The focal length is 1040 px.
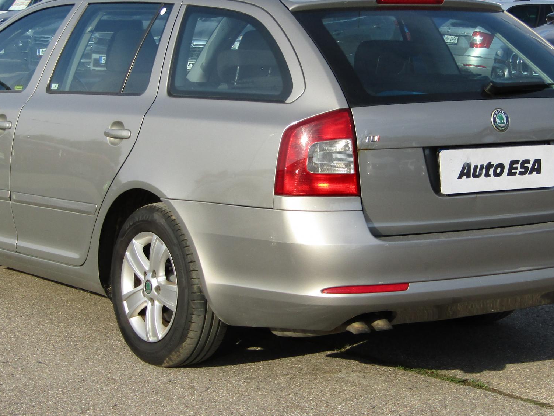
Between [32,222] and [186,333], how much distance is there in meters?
1.18

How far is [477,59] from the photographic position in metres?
4.26

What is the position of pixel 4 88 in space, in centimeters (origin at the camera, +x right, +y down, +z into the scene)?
(-140, -61, 529)

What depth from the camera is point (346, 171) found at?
12.3ft

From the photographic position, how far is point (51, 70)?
5.02 meters

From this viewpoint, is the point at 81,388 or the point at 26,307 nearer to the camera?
the point at 81,388

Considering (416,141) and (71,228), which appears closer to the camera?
(416,141)

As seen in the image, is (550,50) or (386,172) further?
(550,50)

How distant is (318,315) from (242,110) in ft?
2.80

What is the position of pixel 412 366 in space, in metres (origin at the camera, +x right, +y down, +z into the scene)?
(0.57, 0.67, 4.45)

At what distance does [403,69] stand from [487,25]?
0.72 m

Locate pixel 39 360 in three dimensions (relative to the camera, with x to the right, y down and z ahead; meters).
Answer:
(-1.03, 0.66, 4.49)

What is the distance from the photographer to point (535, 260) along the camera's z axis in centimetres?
406

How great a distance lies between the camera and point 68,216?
15.5 feet

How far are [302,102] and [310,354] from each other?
4.26 feet

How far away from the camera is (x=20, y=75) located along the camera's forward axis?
17.2 ft

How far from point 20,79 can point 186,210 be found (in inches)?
63.9

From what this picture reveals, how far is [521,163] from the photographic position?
4041 millimetres

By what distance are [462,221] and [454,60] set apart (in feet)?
2.45

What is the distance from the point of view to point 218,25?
4.34m

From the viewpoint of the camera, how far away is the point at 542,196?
4.10 m
